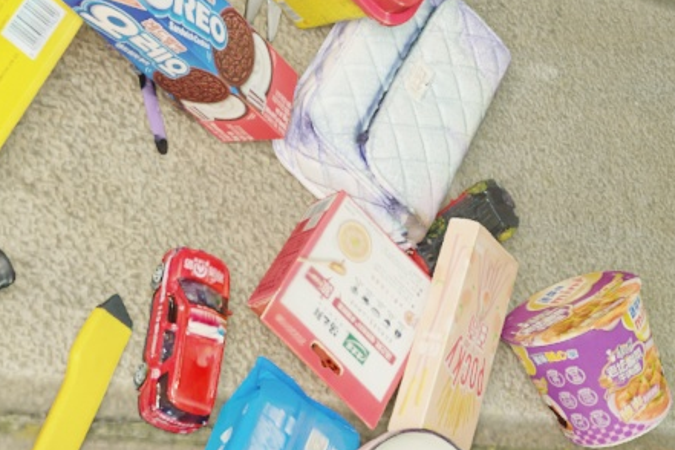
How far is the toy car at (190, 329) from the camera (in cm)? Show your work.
Opposite edges: (199, 249), (172, 432)
Physical size ≈ 12.1 cm
Size in pixels = √((199 - 172)² + (432 - 249)²) = 185 px
Focal length ≈ 1400 px
Depth = focal length · physical size / size in pixels = 1400 · 12.1 / 185 = 91.6 cm
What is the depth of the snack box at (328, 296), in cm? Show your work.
Opposite edges: (285, 242), (406, 360)
Physical size ≈ 11.8 cm
Size in pixels = √((406 - 285)² + (360 - 242)²) = 169 px
Depth = focal length · physical size / size in pixels = 1400 · 11.8 / 169 = 97.8 cm
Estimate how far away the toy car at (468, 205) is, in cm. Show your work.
Opposite edges: (414, 249), (515, 206)
Physical size ≈ 8.4 cm
Size in pixels = √((515 - 414)² + (249 - 206)²) = 110 px
Depth = focal length · physical size / size in pixels = 1400 · 8.4 / 110 = 106.9 cm
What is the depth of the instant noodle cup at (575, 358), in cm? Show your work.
Opposite edges: (565, 279), (609, 446)
Physical size ≈ 12.9 cm
Size in pixels = √((609 - 565)² + (446 - 279)²) = 173 px
Depth = focal length · physical size / size in pixels = 1400 · 12.9 / 173 = 104.4 cm
